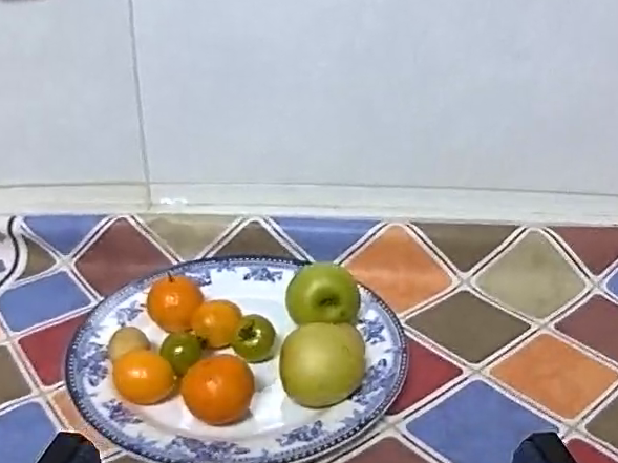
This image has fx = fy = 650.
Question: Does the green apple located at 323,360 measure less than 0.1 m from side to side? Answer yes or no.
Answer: Yes.

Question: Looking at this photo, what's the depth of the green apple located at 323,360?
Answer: Roughly 0.358 m.

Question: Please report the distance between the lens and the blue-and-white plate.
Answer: Roughly 0.345 m.

